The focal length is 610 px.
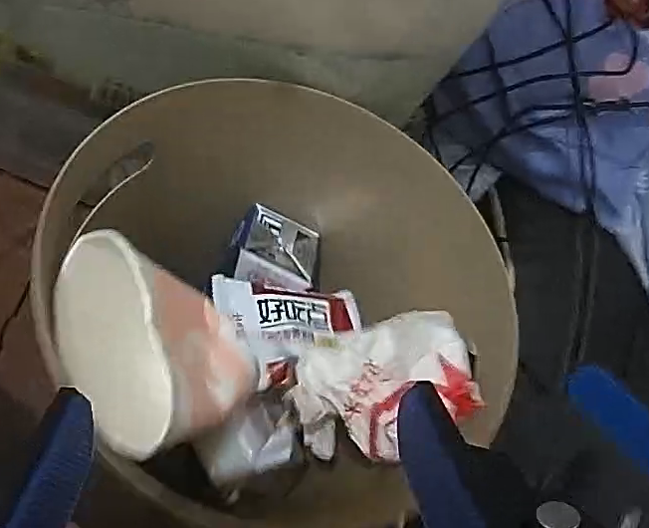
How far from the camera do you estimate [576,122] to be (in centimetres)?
54.3

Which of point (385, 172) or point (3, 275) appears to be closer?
point (385, 172)

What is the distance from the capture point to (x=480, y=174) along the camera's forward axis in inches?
23.03

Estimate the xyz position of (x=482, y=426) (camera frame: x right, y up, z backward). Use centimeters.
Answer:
(7.0, -7.1, -25.7)

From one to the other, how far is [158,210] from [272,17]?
11.8cm

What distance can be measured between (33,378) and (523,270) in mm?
453

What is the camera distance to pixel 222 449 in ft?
0.903

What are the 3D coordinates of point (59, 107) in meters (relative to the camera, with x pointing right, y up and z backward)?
(-0.164, 0.099, -0.349)

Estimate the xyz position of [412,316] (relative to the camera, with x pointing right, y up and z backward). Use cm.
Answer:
(4.3, -2.5, -29.5)

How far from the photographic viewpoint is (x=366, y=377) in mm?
277

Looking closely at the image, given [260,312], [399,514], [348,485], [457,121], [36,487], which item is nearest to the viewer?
[36,487]

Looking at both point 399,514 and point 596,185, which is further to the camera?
point 596,185

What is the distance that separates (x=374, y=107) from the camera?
1.073ft

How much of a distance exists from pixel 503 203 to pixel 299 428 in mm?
399

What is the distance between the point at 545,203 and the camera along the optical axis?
617mm

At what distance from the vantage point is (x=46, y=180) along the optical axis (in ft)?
1.434

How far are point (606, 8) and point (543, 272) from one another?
0.948 ft

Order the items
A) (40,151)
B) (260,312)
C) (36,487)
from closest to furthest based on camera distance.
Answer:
(36,487) → (260,312) → (40,151)

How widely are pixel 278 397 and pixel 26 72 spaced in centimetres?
24.2

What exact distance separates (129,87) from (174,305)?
15.1 cm

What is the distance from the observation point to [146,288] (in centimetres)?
23.1

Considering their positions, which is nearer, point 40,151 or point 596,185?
point 40,151

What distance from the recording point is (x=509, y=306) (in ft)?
0.935
